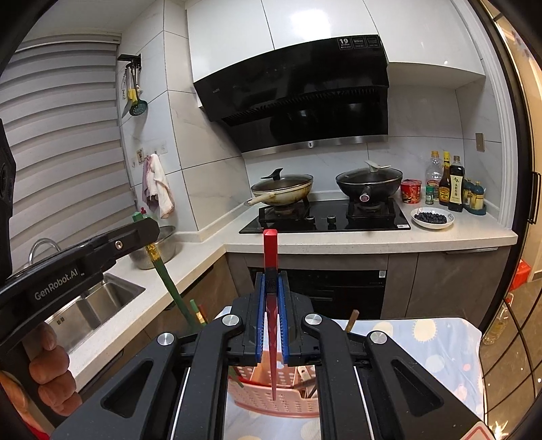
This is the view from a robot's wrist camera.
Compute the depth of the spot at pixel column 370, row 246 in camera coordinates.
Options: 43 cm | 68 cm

68 cm

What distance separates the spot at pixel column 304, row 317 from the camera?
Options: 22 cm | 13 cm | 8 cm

8 cm

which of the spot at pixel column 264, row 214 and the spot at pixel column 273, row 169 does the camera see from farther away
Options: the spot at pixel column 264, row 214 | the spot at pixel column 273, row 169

the spot at pixel column 273, row 169

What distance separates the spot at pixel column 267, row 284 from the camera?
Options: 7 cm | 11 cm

11 cm

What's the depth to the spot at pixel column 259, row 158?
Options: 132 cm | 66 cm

132 cm

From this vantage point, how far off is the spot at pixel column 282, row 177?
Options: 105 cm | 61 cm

105 cm

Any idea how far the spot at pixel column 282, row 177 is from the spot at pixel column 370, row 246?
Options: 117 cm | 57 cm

57 cm

